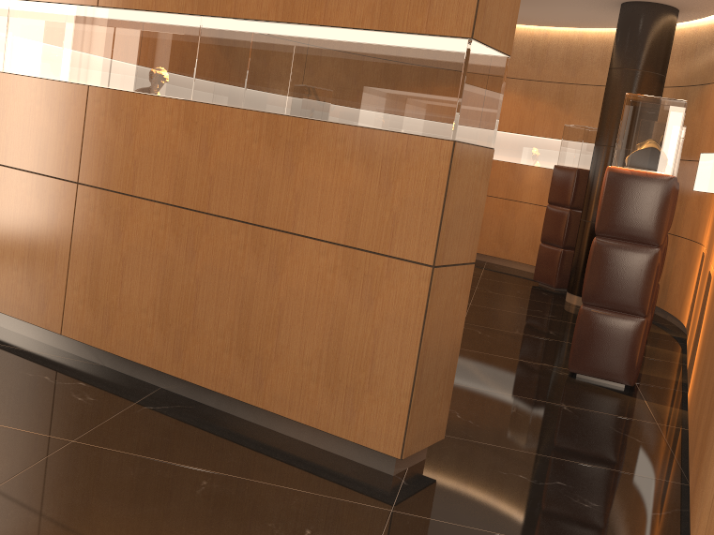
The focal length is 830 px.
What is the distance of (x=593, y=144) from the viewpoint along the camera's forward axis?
9763 mm

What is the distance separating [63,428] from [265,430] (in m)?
0.88

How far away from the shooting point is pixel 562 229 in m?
9.85

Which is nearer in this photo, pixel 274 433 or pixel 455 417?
pixel 274 433

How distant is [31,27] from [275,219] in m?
1.97

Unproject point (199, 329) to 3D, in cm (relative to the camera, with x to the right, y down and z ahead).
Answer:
(-76, 30, 406)

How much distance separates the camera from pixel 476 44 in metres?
3.28

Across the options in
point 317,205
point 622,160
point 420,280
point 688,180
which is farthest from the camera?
point 688,180

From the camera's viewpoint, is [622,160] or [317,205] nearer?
[317,205]

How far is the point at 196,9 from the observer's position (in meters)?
3.99

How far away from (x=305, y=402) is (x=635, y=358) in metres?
2.83

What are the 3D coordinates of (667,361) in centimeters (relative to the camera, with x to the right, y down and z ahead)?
(260, 79, 684)

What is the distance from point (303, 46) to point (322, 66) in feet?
0.46

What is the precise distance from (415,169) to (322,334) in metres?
0.85

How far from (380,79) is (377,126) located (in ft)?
0.65

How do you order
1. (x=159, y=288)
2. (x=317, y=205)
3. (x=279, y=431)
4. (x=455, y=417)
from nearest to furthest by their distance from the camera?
(x=317, y=205) < (x=279, y=431) < (x=159, y=288) < (x=455, y=417)

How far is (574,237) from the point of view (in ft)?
32.4

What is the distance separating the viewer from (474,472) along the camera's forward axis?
375 cm

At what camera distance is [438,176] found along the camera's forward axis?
3.34 meters

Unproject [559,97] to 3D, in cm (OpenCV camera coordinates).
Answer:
(272, -228, 1102)

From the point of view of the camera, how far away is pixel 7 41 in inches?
187

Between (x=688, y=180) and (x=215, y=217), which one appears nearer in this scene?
(x=215, y=217)

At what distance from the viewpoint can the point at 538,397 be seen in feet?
16.9
